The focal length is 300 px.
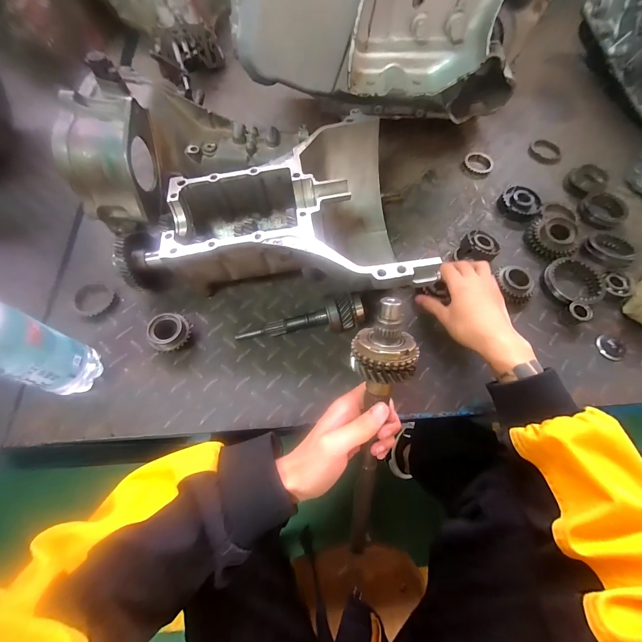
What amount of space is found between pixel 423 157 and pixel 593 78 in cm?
53.5

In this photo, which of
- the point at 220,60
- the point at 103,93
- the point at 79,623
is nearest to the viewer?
the point at 79,623

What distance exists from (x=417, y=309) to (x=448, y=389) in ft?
0.401

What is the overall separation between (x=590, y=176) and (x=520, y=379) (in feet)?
1.555

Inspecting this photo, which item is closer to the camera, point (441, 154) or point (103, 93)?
point (103, 93)

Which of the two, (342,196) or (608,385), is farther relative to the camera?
(608,385)

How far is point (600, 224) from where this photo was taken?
50.6 cm

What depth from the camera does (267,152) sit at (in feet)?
1.463

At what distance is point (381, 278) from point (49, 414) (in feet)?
1.340

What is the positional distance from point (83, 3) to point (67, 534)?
2.980 feet

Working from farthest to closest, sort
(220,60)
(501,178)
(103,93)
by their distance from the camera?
(220,60) > (501,178) > (103,93)

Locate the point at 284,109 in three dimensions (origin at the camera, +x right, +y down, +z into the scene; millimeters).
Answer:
(-74, -430, 601)

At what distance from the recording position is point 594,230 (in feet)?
1.618

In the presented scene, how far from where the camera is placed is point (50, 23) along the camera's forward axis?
0.548 meters

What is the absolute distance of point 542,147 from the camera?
0.584 meters

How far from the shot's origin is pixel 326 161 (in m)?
0.439

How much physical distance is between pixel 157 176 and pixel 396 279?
0.369 metres

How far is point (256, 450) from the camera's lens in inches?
11.15

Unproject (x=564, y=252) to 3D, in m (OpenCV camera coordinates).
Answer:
(0.380, -0.106, 0.462)

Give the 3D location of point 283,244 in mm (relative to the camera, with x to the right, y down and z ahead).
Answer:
(-41, -84, 324)

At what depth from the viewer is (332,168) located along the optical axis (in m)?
0.449

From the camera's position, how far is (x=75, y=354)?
0.321 metres

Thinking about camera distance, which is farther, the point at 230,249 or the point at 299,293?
the point at 299,293
